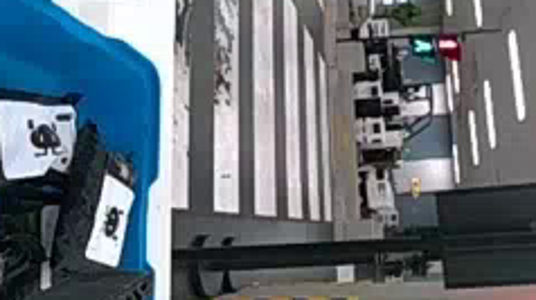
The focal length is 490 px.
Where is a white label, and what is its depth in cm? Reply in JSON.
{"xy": [39, 127], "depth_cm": 36.6}
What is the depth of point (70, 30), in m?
0.392
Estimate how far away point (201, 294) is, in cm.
244.1
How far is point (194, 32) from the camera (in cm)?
263.4
